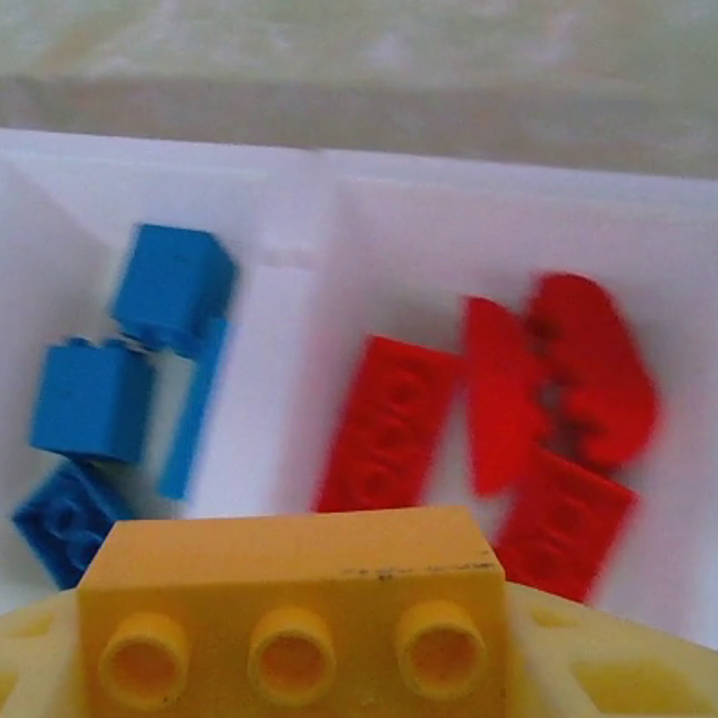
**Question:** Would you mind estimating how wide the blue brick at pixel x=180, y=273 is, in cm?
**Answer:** My estimate is 3.9 cm.

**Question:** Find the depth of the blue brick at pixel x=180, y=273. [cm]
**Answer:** 25.9 cm.

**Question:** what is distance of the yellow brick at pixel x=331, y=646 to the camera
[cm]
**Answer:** 7.3 cm from the camera.

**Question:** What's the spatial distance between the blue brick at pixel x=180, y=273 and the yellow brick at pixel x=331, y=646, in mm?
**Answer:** Looks like 199 mm.

